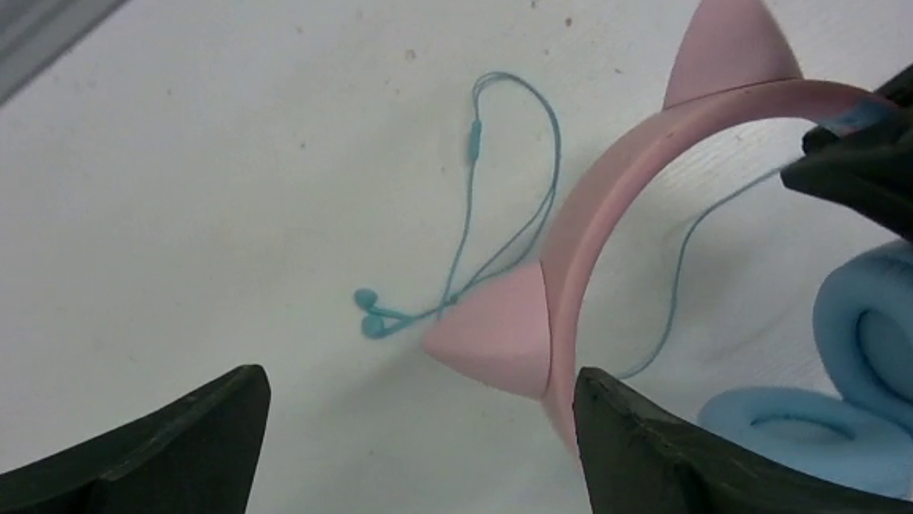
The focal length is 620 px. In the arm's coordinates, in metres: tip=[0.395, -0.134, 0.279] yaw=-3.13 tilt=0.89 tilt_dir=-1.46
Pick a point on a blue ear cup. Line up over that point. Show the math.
Blue ear cup: pixel (878, 306)
Going straight down, the gripper lands at: (449, 357)
Gap right in the image: about 0.163 m
Gap up in the image: about 0.018 m
Image right, in the arm's axes = (cos(yaw), sin(yaw)) = (cos(-3.13), sin(-3.13)) = (-1.000, -0.012)
Image up, in the arm's axes = (-sin(yaw), cos(yaw)) = (0.012, -1.000)
Move = gap right * image right + gap up * image up = 0.163 * (-1.000, -0.012) + 0.018 * (0.012, -1.000) = (-0.163, -0.020) m
Goal = tip + move = (0.395, -0.134) + (-0.163, -0.020) = (0.232, -0.154) m
Distance to move = sqrt((-0.163)^2 + (-0.020)^2) = 0.164 m
Lined up before moving (within 0.02 m)? 0.164 >= 0.02, so no
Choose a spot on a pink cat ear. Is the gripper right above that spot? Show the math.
Pink cat ear: pixel (734, 48)
Going straight down, the gripper lands at: (449, 357)
Gap right in the image: about 0.093 m
Gap up in the image: about 0.101 m
Image right, in the arm's axes = (cos(yaw), sin(yaw)) = (cos(-3.13), sin(-3.13)) = (-1.000, -0.012)
Image up, in the arm's axes = (-sin(yaw), cos(yaw)) = (0.012, -1.000)
Move = gap right * image right + gap up * image up = 0.093 * (-1.000, -0.012) + 0.101 * (0.012, -1.000) = (-0.092, -0.102) m
Goal = tip + move = (0.395, -0.134) + (-0.092, -0.102) = (0.303, -0.236) m
Distance to move = sqrt((-0.092)^2 + (-0.102)^2) = 0.137 m
Lined up (within 0.02 m)? 0.137 >= 0.02, so no
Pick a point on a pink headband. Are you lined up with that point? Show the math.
Pink headband: pixel (509, 335)
Going straight down, the gripper lands at: (449, 357)
Gap right in the image: about 0.021 m
Gap up in the image: about 0.009 m
Image right, in the arm's axes = (cos(yaw), sin(yaw)) = (cos(-3.13), sin(-3.13)) = (-1.000, -0.012)
Image up, in the arm's axes = (-sin(yaw), cos(yaw)) = (0.012, -1.000)
Move = gap right * image right + gap up * image up = 0.021 * (-1.000, -0.012) + 0.009 * (0.012, -1.000) = (-0.021, -0.009) m
Goal = tip + move = (0.395, -0.134) + (-0.021, -0.009) = (0.374, -0.143) m
Distance to move = sqrt((-0.021)^2 + (-0.009)^2) = 0.023 m
Lined up (within 0.02 m)? 0.023 >= 0.02, so no
